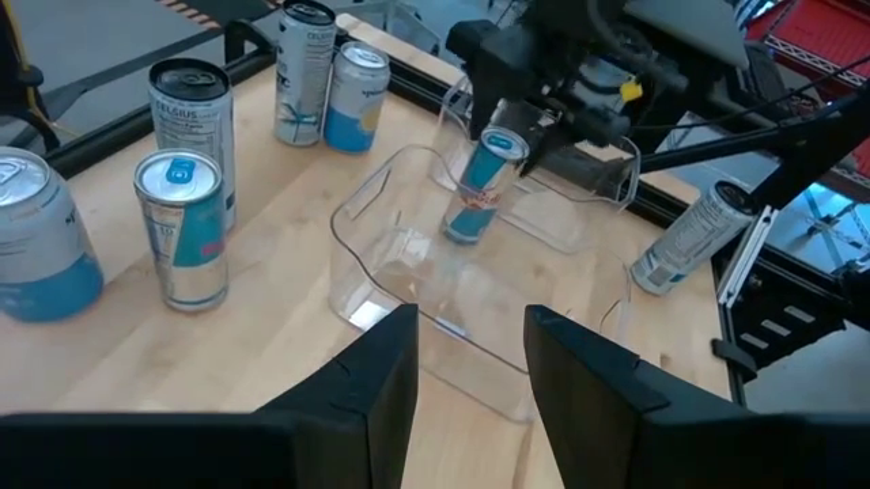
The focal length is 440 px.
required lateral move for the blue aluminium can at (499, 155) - right
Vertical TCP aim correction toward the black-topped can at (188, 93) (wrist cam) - up
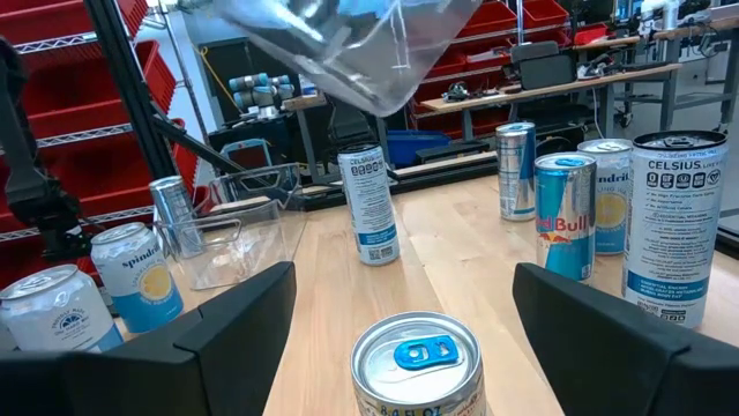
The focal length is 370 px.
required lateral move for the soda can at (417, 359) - right
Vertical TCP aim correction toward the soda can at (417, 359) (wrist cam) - down
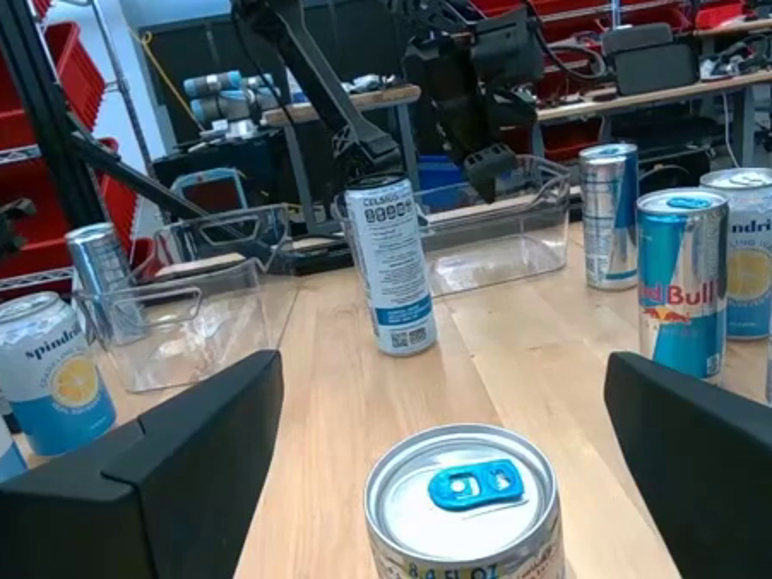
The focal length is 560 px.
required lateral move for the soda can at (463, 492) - right
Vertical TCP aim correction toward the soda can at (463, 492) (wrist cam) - down
